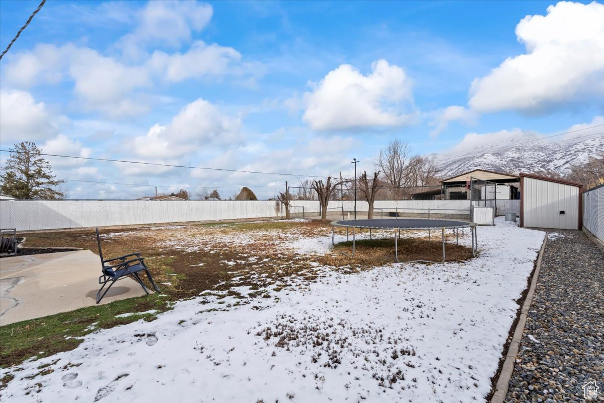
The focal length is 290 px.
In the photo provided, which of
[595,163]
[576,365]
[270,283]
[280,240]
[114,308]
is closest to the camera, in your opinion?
[576,365]

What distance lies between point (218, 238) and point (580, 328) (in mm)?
11083

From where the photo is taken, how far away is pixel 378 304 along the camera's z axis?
13.9ft

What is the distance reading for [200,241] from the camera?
11359 mm

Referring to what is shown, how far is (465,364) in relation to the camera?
2689mm

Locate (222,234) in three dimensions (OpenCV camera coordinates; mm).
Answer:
(-3678, 1543, 13578)

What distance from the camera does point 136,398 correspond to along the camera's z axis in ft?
7.23

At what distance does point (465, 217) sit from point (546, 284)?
18.1 m

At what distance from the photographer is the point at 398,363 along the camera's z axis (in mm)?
2686

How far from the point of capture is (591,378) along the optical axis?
2.50 m

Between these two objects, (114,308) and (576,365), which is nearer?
(576,365)

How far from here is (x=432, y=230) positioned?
47.5ft

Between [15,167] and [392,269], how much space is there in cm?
3409

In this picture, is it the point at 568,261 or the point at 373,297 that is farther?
the point at 568,261

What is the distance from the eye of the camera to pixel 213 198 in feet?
140

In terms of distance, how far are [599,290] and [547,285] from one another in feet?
2.12

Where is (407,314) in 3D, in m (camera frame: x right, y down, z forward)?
(1.38, 1.47, 3.86)

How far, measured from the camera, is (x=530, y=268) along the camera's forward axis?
635 centimetres

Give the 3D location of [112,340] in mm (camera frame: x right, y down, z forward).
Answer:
(-2014, 1483, 3139)

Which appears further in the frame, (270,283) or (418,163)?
(418,163)

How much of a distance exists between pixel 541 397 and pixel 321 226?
568 inches

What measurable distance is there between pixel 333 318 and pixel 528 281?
4147 millimetres

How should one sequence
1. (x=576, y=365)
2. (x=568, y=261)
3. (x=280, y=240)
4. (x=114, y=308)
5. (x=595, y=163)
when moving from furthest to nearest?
1. (x=595, y=163)
2. (x=280, y=240)
3. (x=568, y=261)
4. (x=114, y=308)
5. (x=576, y=365)
